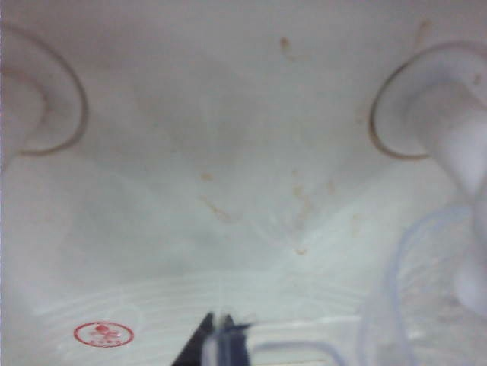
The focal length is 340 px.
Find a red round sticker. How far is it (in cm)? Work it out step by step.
Location: (105, 335)
Edges: (74, 334), (133, 334)
Size in the image = 133 - 74 = 59 px
Real size ~ 2.4 cm
Distance = focal length * real size / size in the image = 340 * 2.4 / 59 = 13.8 cm
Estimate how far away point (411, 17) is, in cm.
7.7
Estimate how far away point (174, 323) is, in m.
0.15
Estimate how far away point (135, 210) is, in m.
0.11
